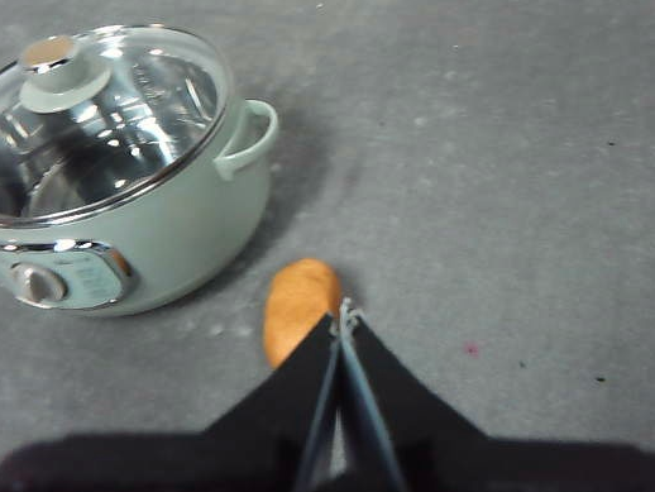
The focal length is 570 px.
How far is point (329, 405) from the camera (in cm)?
10.4
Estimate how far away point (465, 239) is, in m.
0.49
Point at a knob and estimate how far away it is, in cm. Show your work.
Location: (39, 286)
Edges: (15, 283), (65, 283)
Size in the image = 65 - 15 = 50 px
Real size ≈ 3.4 cm
Depth = focal length · real size / size in the image = 570 · 3.4 / 50 = 38.8 cm
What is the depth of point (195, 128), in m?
0.54
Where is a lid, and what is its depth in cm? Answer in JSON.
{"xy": [99, 113], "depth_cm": 52.2}
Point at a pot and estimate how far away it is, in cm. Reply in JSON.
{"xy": [101, 173], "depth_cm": 54.4}
